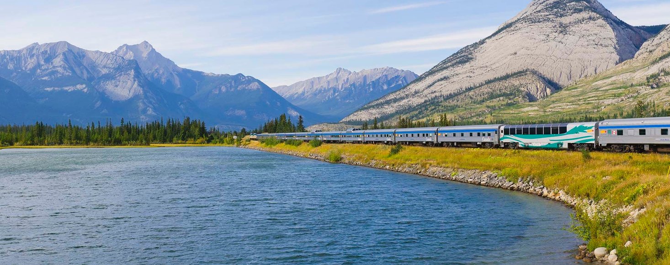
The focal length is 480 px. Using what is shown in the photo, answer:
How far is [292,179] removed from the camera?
220 ft

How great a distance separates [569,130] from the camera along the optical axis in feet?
205

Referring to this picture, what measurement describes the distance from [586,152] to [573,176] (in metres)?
7.84

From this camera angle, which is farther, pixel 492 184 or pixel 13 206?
pixel 492 184

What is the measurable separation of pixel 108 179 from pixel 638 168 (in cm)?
6435

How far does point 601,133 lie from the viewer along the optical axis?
57.3 metres

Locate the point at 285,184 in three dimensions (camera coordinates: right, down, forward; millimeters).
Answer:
(-6147, 6547, 60125)

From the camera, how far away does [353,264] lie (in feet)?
81.1

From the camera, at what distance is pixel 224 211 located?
40.7 meters

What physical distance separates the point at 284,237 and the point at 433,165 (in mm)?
43637

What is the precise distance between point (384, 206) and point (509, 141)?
3905 centimetres

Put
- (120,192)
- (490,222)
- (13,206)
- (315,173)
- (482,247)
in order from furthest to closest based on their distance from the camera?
(315,173) → (120,192) → (13,206) → (490,222) → (482,247)

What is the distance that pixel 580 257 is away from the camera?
24.6 meters

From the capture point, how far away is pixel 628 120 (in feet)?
181

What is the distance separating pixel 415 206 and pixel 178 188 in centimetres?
2984

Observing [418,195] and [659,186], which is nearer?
[659,186]

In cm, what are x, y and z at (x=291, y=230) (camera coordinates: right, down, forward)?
(-300, 670, 3300)

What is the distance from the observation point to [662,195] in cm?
2898

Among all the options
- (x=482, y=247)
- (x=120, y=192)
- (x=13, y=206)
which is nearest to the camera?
(x=482, y=247)

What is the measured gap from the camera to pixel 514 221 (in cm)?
3431

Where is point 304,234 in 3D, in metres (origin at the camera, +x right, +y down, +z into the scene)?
(-2.03, 6.70, 31.64)

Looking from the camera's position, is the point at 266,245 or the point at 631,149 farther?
the point at 631,149

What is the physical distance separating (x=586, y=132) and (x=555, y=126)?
18.4 ft
